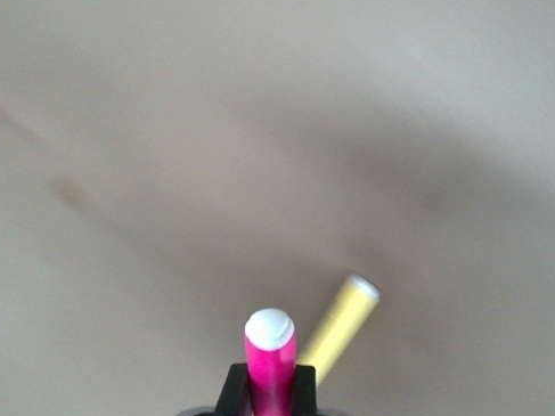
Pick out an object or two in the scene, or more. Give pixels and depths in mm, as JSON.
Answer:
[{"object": "yellow pen", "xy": [342, 313], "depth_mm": 329}, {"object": "magenta pen", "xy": [271, 383], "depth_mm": 138}]

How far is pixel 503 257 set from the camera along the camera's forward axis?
0.291 meters

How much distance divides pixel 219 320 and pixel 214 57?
211 millimetres

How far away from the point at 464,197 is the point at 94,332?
0.352 meters

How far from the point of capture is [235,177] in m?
0.343

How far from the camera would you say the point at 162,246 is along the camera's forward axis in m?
0.378

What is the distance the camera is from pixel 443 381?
1.059 feet

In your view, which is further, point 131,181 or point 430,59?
point 131,181

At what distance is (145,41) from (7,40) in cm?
13.1

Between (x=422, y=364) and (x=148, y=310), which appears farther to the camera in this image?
(x=148, y=310)

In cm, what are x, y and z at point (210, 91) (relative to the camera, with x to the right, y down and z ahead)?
(-4.9, -8.6, 33.5)

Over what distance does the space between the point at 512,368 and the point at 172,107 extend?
0.320m

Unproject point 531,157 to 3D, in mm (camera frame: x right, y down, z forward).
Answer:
(163, -32, 274)

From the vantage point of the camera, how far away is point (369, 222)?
316mm

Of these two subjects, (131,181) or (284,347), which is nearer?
(284,347)

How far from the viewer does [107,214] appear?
0.389 metres

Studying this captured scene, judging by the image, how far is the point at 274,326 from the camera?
135 mm

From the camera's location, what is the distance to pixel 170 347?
39.9 cm
